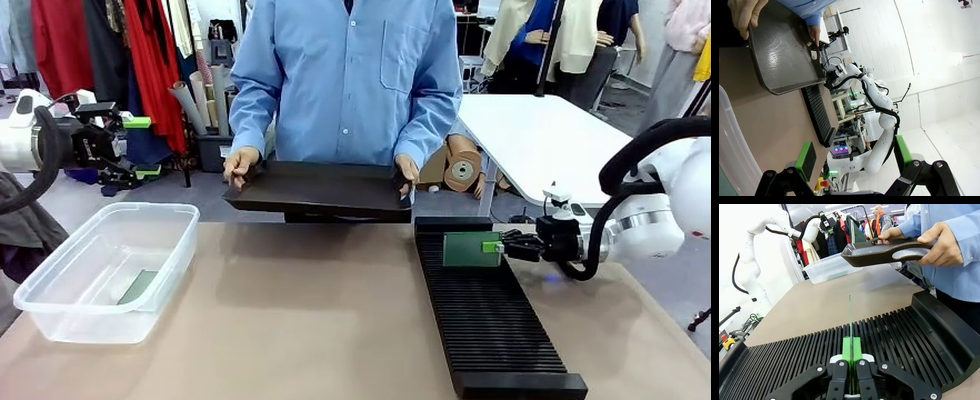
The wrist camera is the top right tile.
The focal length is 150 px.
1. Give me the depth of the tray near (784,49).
around 40.6 centimetres
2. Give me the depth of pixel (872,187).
around 314.5 centimetres
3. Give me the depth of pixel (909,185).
around 7.1 centimetres
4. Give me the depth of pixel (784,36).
around 41.4 centimetres
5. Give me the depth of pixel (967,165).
around 247.0 centimetres
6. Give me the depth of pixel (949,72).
around 396.8 centimetres
